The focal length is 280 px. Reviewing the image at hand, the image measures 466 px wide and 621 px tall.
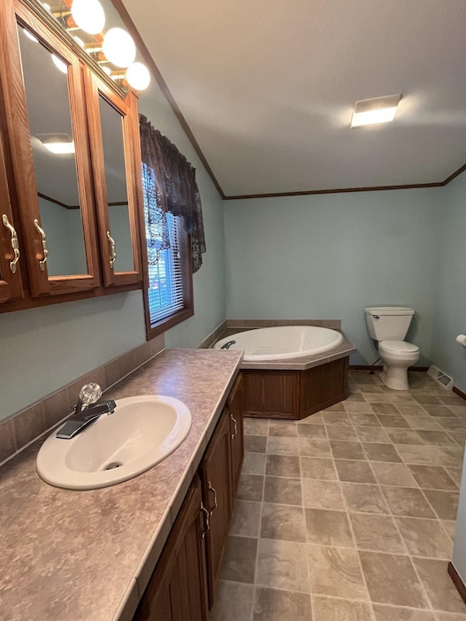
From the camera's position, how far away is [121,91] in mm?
1151

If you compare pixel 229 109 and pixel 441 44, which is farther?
pixel 229 109

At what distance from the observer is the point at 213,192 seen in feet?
10.8

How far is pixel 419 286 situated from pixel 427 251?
0.41 meters

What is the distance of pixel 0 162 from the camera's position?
657 mm

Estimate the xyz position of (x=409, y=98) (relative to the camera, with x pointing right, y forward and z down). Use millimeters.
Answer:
(1183, 1922, -1410)

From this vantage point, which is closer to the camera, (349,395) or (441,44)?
(441,44)

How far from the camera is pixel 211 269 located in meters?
3.19

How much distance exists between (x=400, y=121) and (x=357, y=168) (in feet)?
2.59

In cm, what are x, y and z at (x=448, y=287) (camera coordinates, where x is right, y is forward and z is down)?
(238, 311, -24)

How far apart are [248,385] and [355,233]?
7.64ft

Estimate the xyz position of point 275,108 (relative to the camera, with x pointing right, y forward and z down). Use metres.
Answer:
(0.30, 2.04, -1.42)

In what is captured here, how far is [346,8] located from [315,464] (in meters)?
2.56

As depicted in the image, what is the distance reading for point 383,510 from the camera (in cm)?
156

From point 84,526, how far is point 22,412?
1.46 feet

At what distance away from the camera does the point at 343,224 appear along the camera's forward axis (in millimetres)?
3529

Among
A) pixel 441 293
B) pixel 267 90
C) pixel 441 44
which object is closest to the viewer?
pixel 441 44

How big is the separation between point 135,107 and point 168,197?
58 centimetres

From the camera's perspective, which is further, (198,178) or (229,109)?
(198,178)

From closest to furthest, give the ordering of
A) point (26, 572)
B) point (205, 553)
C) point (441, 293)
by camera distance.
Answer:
1. point (26, 572)
2. point (205, 553)
3. point (441, 293)

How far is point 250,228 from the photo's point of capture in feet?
12.2

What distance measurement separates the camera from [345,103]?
1974mm

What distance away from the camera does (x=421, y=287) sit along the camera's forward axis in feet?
11.3
